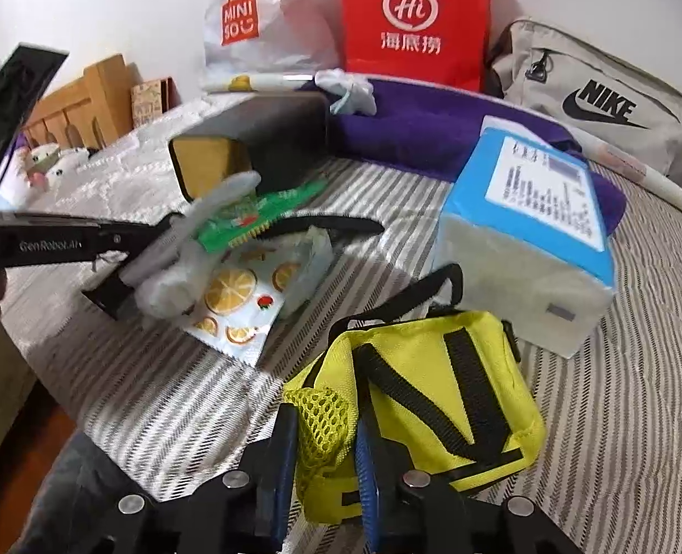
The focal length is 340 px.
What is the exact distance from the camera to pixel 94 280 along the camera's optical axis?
20.3cm

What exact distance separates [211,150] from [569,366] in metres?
0.259

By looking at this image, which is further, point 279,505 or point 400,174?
point 400,174

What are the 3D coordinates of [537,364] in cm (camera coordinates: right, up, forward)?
(10.3, -4.2, 15.2)

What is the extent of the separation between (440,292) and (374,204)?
0.106 metres

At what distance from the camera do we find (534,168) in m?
0.180

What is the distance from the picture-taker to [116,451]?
0.393 feet

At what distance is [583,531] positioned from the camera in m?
0.090

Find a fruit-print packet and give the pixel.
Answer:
(258,288)

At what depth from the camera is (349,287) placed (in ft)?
0.626

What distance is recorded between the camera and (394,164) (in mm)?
294

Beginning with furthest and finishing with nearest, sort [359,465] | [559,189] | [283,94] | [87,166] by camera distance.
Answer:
[87,166], [283,94], [559,189], [359,465]

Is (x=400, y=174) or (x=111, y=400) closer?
(x=111, y=400)

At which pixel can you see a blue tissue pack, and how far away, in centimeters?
(530, 238), 12.9 centimeters

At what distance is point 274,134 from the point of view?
22.4 cm

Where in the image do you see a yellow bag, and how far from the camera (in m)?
(430, 410), 0.121 m

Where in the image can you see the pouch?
(252,218)

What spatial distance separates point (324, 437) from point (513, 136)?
0.802ft

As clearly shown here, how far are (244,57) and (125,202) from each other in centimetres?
38.3

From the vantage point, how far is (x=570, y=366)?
0.492 ft

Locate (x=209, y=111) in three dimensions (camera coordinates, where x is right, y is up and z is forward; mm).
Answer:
(-205, 274, 478)
